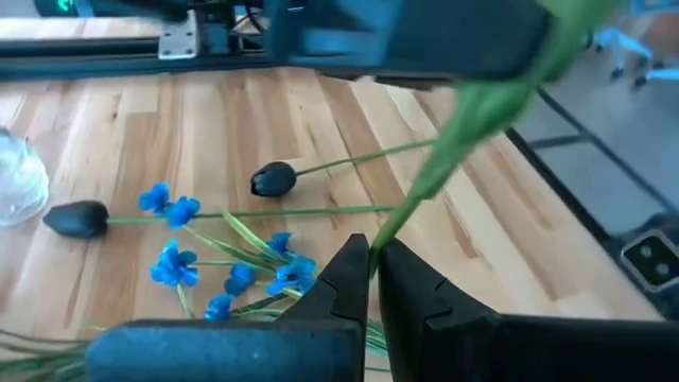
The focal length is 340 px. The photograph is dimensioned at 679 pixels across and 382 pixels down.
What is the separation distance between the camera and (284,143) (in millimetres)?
412

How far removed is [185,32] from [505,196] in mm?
506

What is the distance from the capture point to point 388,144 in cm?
42.6

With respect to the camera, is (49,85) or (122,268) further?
(49,85)

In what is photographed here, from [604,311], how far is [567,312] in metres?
0.04

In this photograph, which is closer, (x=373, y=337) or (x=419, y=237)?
(x=373, y=337)

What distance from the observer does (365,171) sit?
393 mm

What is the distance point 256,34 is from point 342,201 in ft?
1.03

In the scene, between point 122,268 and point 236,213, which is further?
point 236,213

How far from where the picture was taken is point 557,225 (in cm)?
36.4

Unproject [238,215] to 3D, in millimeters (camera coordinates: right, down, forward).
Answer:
(-102, 22, 339)

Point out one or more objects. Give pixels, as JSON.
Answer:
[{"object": "thin green stem", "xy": [398, 216]}]

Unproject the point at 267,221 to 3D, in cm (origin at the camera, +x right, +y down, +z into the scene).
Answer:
(-7.3, 2.7, 33.8)

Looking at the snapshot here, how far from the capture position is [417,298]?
0.220 feet

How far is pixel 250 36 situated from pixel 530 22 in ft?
1.67

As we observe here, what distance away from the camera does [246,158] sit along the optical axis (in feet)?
1.28

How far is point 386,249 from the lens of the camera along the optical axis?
0.09 metres

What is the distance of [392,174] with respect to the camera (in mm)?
393
